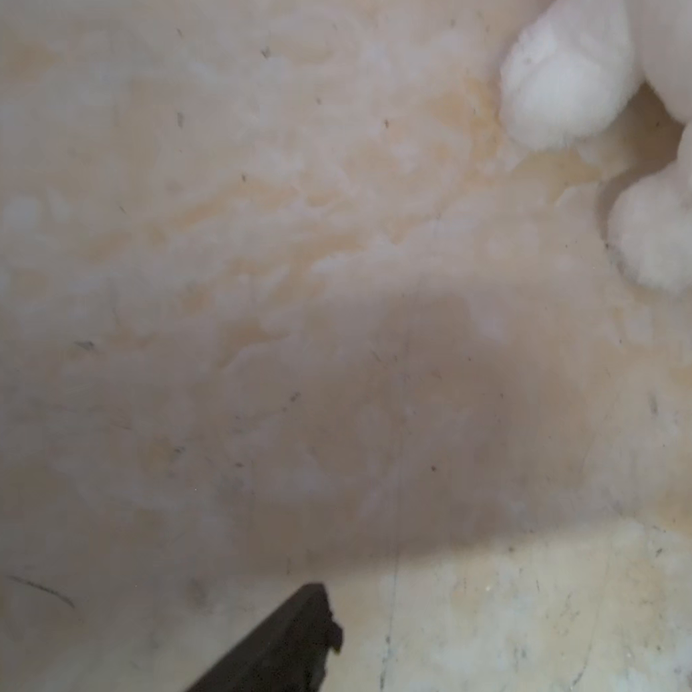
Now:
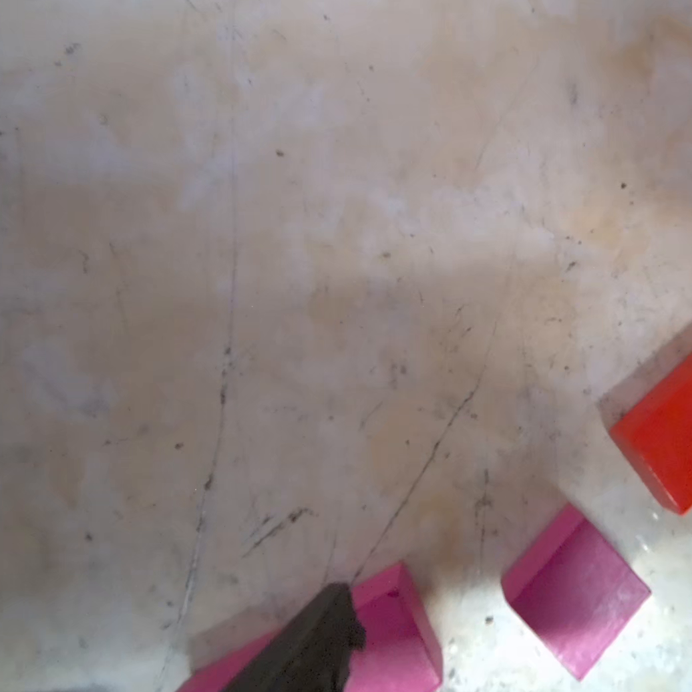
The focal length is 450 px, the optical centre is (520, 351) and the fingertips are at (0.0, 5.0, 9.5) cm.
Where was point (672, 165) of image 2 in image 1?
out of view
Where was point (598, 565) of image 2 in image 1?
out of view
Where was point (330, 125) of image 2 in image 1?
[471, 443]
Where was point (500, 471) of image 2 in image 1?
out of view
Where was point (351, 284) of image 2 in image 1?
[483, 576]
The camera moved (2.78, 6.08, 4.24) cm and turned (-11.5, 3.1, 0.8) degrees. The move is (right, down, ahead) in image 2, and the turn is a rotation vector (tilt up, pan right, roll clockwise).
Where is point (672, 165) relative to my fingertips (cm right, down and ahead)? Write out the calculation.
In image 1: out of view, so can't triangulate
Depth ≈ 15.2 cm
Right of the camera ≈ 5.1 cm
Down from the camera ≈ -5.9 cm
Offset = (right, down, depth) − fingertips = (5.1, -5.9, 15.2) − (0.0, 5.0, 9.5) = (5.1, -10.9, 5.7) cm
Would the fingertips close on that exact spot? no
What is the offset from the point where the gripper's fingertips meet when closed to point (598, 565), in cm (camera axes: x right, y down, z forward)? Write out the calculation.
In image 1: out of view, so can't triangulate
Depth ≈ 12.6 cm
Right of the camera ≈ 2.2 cm
Down from the camera ≈ 5.6 cm
Offset = (right, down, depth) − fingertips = (2.2, 5.6, 12.6) − (0.0, 5.0, 9.5) = (2.2, 0.6, 3.1) cm
Would the fingertips close on that exact spot? no
